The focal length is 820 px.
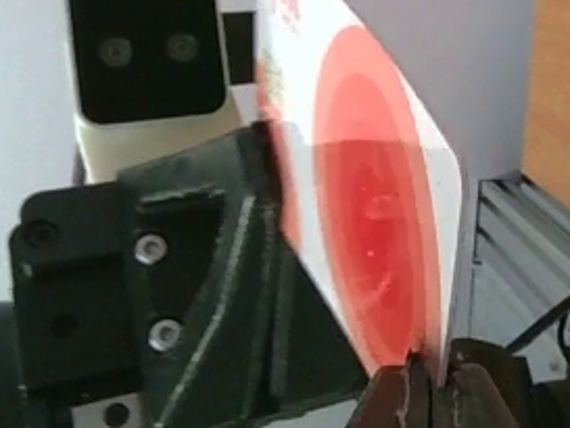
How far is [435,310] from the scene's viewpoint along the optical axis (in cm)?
9.3

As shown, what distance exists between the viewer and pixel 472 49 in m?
0.660

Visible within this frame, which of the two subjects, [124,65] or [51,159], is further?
[51,159]

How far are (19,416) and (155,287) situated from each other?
97mm

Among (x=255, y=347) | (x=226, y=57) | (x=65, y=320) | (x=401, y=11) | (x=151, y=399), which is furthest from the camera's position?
(x=401, y=11)

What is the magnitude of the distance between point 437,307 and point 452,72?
600mm

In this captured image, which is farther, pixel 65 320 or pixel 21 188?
pixel 21 188

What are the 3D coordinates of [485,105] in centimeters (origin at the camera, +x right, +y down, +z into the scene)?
(17.0, -9.2, 67.8)

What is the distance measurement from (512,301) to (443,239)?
0.584 metres

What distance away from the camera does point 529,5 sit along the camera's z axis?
648 mm

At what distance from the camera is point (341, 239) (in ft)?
0.411

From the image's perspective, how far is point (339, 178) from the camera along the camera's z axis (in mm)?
122

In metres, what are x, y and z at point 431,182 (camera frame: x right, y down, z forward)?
(0.016, -0.004, 0.092)

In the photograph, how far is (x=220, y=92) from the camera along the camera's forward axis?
0.244m

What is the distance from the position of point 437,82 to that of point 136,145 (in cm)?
46.9

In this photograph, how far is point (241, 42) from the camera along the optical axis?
9.67 inches

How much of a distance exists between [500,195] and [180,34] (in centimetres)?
47.9

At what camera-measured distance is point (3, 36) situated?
624mm

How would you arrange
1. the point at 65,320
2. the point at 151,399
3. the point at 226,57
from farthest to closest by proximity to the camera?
the point at 226,57 → the point at 65,320 → the point at 151,399

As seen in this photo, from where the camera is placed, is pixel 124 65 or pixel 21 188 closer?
pixel 124 65

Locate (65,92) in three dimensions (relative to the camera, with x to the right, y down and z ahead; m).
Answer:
(-0.161, -0.092, 0.643)

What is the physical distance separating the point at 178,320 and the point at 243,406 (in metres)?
0.025

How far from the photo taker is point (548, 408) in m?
0.409
